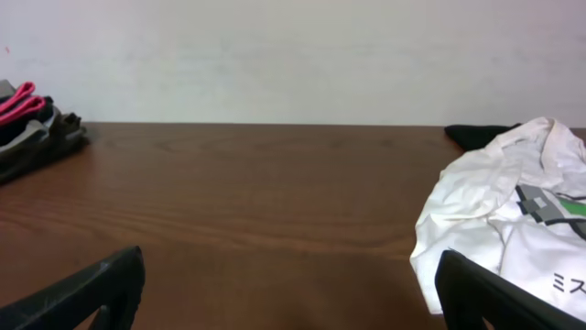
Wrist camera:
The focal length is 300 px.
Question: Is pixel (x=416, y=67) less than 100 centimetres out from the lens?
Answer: Yes

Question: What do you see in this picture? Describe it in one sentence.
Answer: A brown wooden table stands against a pale wall, with a dark pile of fabric with some red at the left, a crumpled white cloth with dark and green patches at the right, and dark gripper fingers at the lower corners.

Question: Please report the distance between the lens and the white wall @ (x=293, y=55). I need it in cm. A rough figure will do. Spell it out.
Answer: Fifty-six centimetres

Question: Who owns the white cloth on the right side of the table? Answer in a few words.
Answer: Can't tell from the photo.

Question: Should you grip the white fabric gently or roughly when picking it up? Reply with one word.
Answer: Gently

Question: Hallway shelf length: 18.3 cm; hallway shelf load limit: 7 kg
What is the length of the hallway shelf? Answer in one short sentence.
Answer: The hallway shelf is 18.3 cm long.

